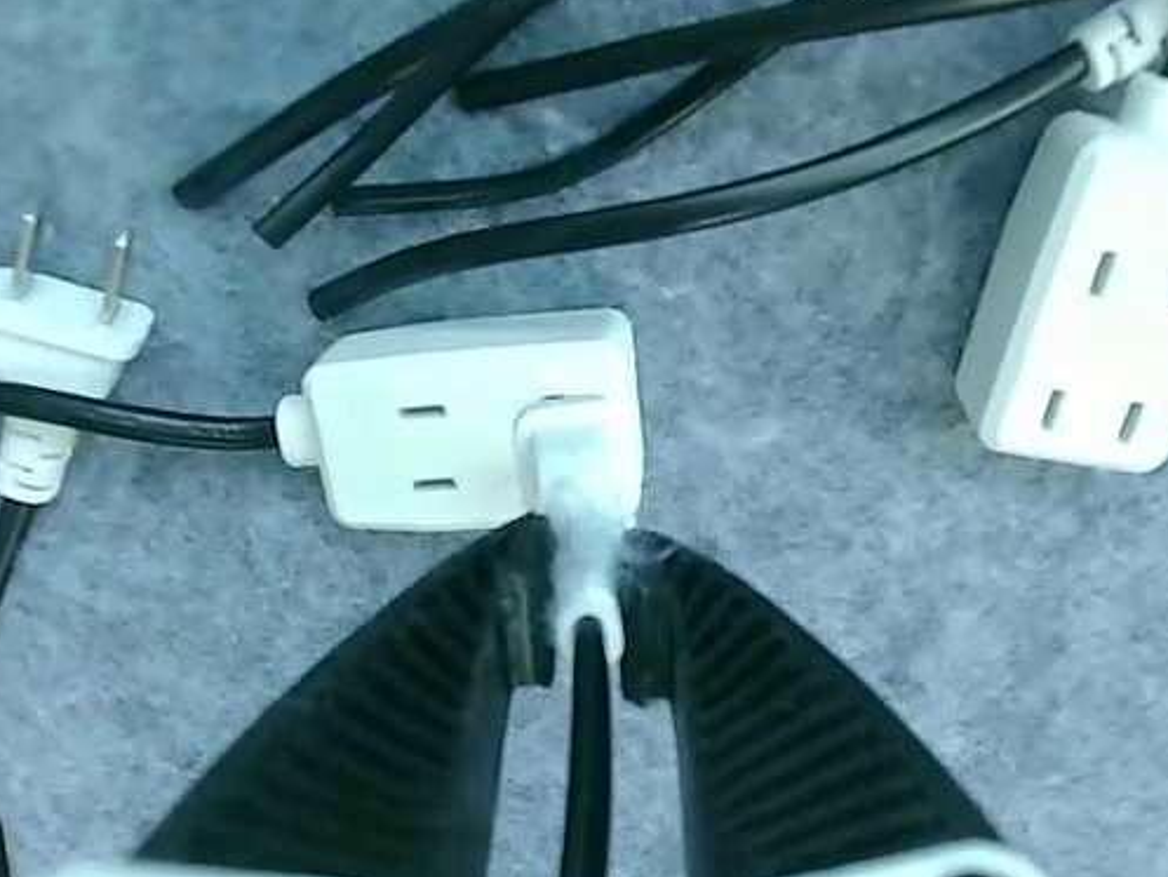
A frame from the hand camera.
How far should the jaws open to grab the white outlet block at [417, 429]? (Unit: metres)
0.033 m.
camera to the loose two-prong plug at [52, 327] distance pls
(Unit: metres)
0.166 m.
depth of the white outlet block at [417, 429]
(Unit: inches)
6.3 in.
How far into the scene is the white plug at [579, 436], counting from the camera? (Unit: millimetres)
151 mm.
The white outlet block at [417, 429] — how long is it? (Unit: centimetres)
5.8 cm.
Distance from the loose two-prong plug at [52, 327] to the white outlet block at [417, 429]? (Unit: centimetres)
6.0 cm.
